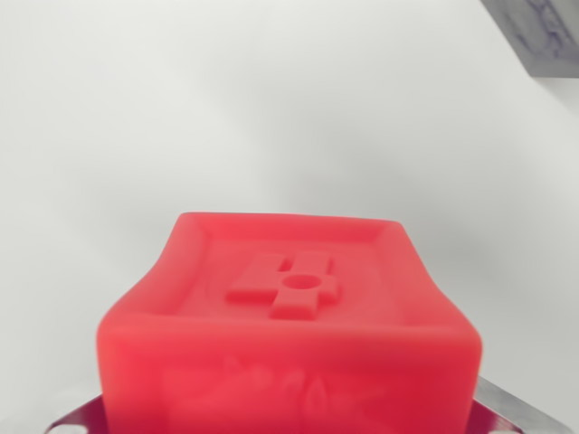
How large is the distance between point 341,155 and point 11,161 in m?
0.157

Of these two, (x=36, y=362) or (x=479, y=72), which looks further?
(x=36, y=362)

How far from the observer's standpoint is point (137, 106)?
8.35 inches

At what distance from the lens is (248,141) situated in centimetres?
21.6

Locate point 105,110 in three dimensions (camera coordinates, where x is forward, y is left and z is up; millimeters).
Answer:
(213, 88, 50)

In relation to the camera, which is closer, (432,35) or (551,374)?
(432,35)

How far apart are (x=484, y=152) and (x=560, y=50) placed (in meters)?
0.056

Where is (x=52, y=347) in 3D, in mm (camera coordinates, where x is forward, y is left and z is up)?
(247, 130, -69)

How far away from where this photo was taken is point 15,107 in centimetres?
21.3

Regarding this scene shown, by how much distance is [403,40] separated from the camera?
0.669ft

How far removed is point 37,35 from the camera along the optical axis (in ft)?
0.670

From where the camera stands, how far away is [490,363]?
24.8 cm

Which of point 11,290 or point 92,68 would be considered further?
point 11,290

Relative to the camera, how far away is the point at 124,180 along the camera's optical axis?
222mm

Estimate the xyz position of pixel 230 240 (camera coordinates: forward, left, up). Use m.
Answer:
(0.100, 0.015, -0.005)

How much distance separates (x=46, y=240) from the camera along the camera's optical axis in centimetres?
23.0

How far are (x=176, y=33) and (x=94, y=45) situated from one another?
37 millimetres

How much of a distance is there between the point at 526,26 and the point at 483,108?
1.55 inches

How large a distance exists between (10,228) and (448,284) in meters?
0.221

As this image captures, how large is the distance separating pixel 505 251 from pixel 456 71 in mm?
92

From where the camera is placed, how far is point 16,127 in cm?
21.5
